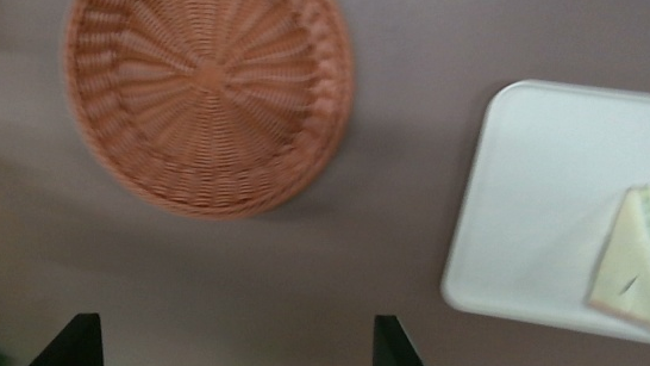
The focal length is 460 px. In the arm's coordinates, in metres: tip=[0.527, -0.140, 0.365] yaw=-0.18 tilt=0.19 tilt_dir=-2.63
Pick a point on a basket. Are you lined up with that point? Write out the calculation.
Basket: pixel (210, 56)
Spot straight below the gripper: (309, 133)
Offset right in the picture ≈ -0.106 m
Offset up in the picture ≈ 0.076 m
Picture right, in the arm's axes = (cos(yaw), sin(yaw)) = (cos(-0.18), sin(-0.18)) = (0.984, -0.179)
Picture up, in the arm's axes = (-sin(yaw), cos(yaw)) = (0.179, 0.984)
Move = offset right * picture right + offset up * picture up = -0.106 * (0.984, -0.179) + 0.076 * (0.179, 0.984) = (-0.091, 0.094) m
Goal = tip + move = (0.527, -0.140) + (-0.091, 0.094) = (0.436, -0.046) m
Length of the move = sqrt((-0.091)^2 + 0.094^2) = 0.131 m
Lined up (within 0.02 m)? 0.131 >= 0.02, so no
